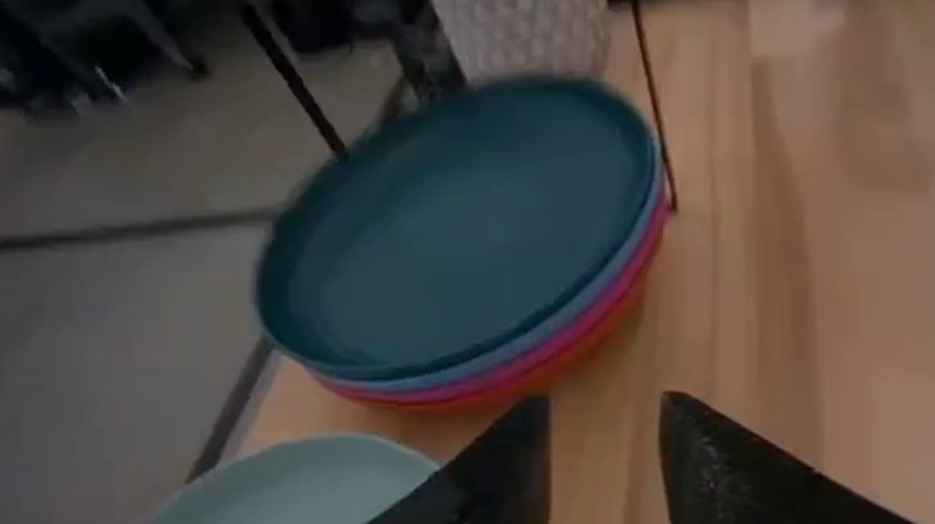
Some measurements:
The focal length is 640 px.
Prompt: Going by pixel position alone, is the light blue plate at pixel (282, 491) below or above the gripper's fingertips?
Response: Below.

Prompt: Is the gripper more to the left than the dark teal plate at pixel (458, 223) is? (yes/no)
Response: No.

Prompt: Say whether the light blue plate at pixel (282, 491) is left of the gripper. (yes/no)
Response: Yes.

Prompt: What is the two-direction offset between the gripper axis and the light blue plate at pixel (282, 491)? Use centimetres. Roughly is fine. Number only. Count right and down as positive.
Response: [-12, 10]

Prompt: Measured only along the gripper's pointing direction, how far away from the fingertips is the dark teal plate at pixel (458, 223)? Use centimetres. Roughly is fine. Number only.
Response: 22

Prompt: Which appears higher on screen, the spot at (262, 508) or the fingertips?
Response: The fingertips.

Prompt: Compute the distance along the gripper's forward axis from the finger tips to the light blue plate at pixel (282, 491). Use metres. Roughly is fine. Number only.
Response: 0.12

